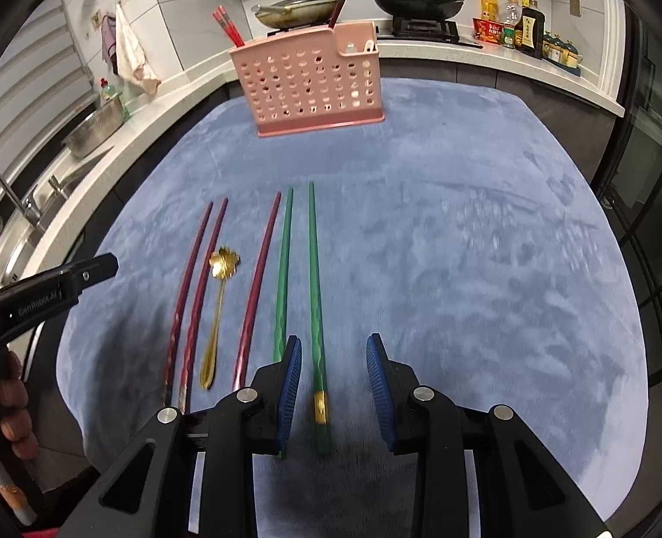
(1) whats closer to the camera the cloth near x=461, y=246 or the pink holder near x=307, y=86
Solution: That would be the cloth.
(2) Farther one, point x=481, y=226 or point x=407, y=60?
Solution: Point x=407, y=60 is the farther one.
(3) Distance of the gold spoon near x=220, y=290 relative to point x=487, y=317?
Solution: Looks like 211 mm.
